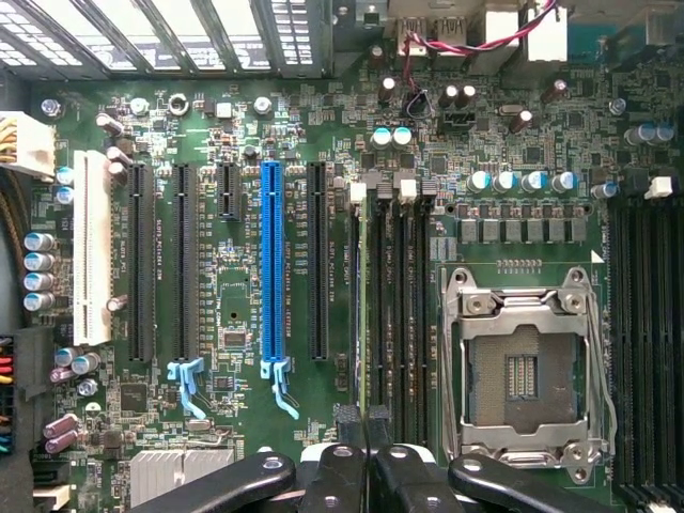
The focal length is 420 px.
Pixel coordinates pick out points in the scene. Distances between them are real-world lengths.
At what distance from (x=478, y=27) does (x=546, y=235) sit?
0.326ft

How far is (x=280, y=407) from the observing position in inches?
7.82

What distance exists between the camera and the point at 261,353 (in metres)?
0.20

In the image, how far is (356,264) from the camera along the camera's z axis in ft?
0.65

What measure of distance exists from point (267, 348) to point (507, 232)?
123mm

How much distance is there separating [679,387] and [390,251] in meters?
0.15

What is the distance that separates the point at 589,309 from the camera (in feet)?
0.65

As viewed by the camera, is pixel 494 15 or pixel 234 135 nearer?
pixel 494 15

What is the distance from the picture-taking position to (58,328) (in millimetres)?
196

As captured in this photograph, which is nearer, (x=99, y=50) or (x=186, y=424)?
(x=99, y=50)

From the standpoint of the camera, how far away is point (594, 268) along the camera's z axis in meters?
0.20

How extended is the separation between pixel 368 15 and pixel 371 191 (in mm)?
75

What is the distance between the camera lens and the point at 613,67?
204 mm

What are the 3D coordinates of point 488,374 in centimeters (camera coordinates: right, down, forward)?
(7.0, 5.3, 19.8)

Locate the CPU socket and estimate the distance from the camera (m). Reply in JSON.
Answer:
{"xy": [524, 368], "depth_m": 0.198}

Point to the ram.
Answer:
(363, 309)

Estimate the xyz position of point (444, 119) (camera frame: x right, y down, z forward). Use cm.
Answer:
(4.8, -6.7, 19.6)

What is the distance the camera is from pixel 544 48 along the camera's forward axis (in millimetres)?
174
